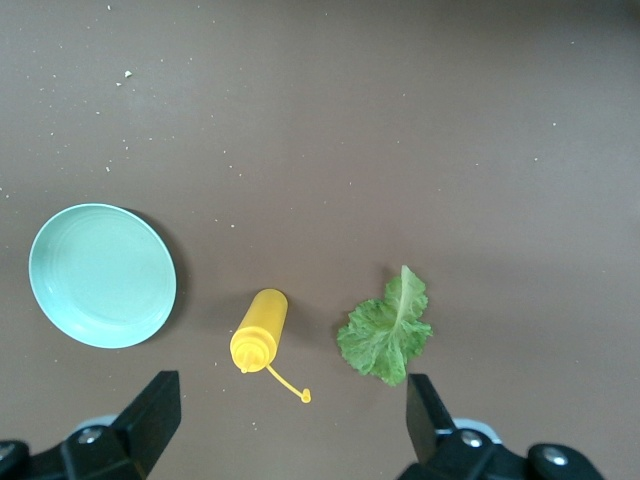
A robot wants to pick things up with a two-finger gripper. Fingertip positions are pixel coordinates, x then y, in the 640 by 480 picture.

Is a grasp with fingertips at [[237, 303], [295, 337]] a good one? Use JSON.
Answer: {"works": false, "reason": "slips"}

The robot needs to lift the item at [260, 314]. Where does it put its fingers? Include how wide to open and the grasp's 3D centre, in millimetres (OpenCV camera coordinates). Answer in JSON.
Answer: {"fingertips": [[226, 328], [285, 356]], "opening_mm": 68, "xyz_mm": [-69, 104, 400]}

